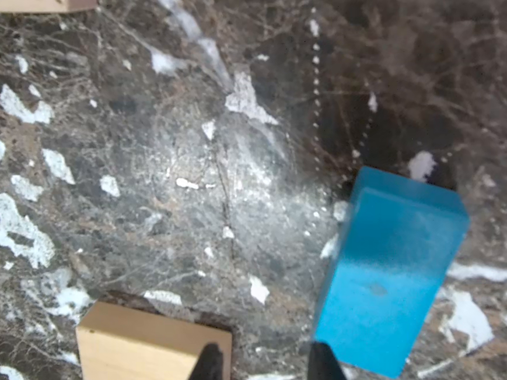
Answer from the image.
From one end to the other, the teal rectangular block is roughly 6 centimetres.
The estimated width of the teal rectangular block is 3 centimetres.
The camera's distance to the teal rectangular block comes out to 11 centimetres.
